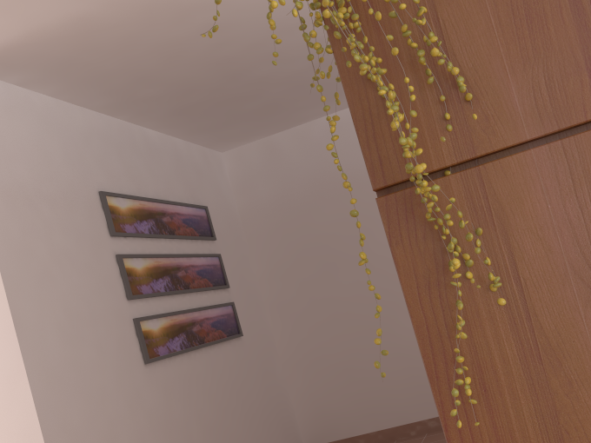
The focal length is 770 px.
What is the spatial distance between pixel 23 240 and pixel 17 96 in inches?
29.5

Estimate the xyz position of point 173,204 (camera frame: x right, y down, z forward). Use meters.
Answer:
(-0.78, -0.11, 4.95)

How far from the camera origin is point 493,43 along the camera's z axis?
0.95 metres

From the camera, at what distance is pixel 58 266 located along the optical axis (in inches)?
141

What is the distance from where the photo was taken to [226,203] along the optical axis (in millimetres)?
5889

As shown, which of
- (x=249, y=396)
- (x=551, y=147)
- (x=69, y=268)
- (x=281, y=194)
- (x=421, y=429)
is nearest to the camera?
(x=551, y=147)

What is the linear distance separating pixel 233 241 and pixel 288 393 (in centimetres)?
124

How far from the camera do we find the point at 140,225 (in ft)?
14.6

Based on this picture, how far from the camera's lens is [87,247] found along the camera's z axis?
385cm

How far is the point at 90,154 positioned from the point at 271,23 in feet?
10.9

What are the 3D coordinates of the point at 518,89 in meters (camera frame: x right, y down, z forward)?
(0.27, -0.16, 0.94)

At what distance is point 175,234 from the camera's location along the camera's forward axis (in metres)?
4.84

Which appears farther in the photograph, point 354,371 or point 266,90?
point 354,371

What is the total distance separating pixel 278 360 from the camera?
19.4 ft

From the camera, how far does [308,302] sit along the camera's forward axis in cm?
590

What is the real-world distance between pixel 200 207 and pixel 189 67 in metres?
1.42

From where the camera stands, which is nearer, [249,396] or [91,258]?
[91,258]

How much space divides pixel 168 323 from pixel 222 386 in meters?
0.69

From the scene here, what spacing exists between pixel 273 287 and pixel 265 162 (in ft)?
3.18

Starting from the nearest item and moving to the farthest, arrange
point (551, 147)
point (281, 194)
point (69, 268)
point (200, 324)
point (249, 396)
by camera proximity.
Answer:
point (551, 147) < point (69, 268) < point (200, 324) < point (249, 396) < point (281, 194)

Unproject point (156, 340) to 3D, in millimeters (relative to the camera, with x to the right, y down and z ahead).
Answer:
(-761, 652, 4191)

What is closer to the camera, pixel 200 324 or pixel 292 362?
pixel 200 324

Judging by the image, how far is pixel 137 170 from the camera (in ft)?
15.2
